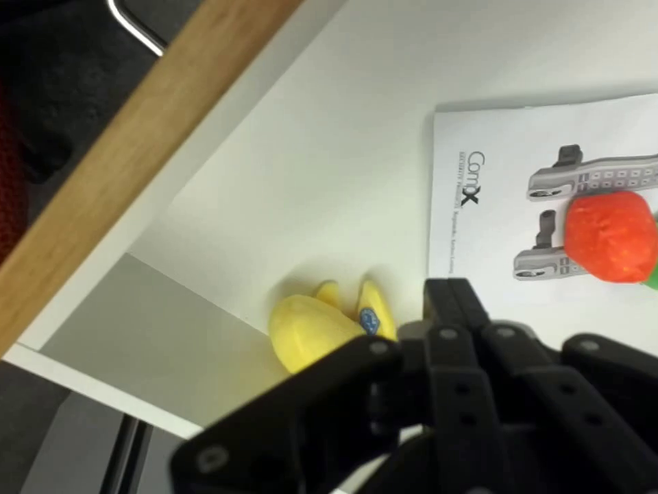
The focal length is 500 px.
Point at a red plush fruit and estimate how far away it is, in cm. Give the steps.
Pixel: (613, 237)
Edges: (612, 193), (612, 281)
Span in pixels = 281 - 193 = 88 px
Actual span ≈ 5.3 cm
Distance = focal length * actual span / span in pixels = 500 * 5.3 / 88 = 30.1 cm
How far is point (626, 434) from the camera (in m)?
0.085
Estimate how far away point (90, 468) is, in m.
0.867
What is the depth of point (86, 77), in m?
0.950
